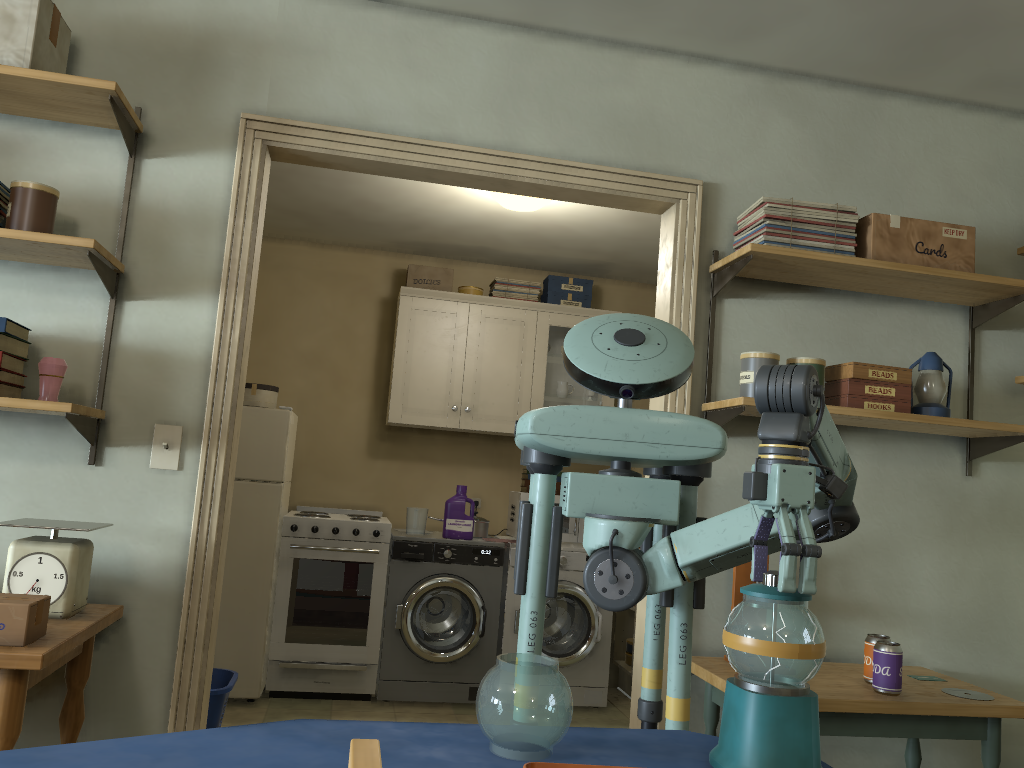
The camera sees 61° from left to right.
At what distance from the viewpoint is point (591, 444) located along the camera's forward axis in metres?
1.546

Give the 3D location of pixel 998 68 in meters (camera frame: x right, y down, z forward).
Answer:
(1.431, -0.928, 2.539)

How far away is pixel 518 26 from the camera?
8.267 ft

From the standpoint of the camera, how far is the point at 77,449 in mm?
2194

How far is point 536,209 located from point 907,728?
2553 mm

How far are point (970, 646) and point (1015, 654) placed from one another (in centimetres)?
15.5

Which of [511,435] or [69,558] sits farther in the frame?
[511,435]

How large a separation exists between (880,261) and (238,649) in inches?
132.64

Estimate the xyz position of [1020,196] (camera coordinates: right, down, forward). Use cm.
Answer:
(163.7, -60.4, 278.0)

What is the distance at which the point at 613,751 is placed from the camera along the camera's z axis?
1.117 metres

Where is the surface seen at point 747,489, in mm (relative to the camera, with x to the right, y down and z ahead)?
(302, 135, 1108)

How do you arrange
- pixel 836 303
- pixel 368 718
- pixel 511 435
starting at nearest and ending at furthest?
1. pixel 836 303
2. pixel 368 718
3. pixel 511 435

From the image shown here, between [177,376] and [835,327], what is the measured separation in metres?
1.894

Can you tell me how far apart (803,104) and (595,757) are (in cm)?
221.6

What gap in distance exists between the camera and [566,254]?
16.334 feet

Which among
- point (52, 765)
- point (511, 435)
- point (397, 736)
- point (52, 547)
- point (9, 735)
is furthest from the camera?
point (511, 435)

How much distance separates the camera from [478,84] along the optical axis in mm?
2481

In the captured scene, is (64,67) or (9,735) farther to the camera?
(64,67)

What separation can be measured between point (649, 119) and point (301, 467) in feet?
10.535

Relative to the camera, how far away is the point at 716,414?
243.6 cm

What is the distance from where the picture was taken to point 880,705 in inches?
80.15

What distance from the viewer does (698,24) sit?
243.2 cm

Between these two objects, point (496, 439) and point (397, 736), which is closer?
point (397, 736)
